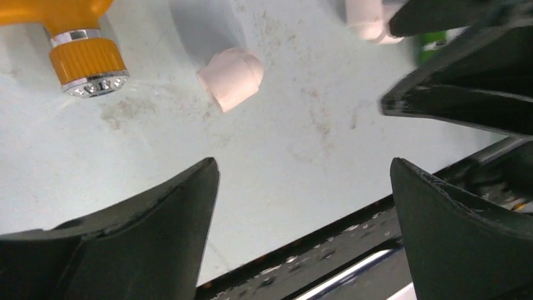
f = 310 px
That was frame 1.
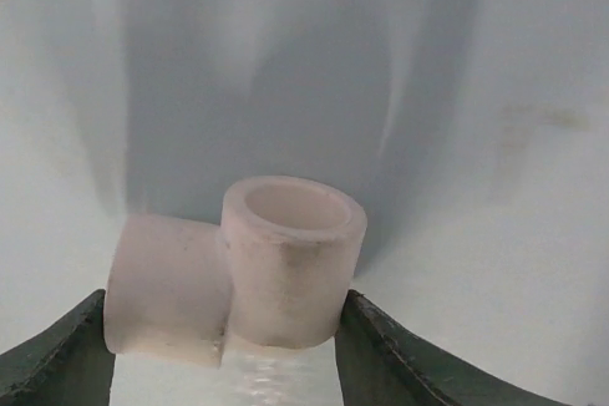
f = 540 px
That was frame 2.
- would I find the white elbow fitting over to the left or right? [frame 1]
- Right.
